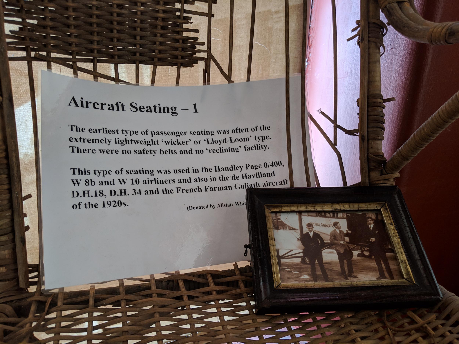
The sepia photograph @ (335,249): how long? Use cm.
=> About 11.3 cm
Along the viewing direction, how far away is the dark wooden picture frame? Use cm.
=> About 36.6 cm
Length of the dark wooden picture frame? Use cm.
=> About 15.9 cm
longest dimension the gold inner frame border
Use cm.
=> About 12.4 cm
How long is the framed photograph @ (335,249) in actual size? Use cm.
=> About 16.1 cm
